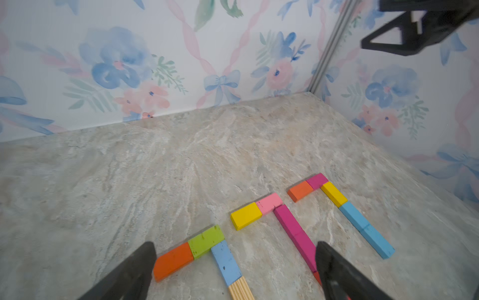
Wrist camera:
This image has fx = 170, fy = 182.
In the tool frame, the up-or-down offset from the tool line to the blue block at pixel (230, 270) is 20 centimetres down.
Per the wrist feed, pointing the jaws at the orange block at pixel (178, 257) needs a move down.
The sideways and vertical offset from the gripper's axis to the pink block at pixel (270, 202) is 8 centimetres right and 17 centimetres down.
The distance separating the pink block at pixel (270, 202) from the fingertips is 29 centimetres.
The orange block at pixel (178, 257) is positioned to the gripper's left.
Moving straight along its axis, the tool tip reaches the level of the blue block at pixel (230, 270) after 10 centimetres.
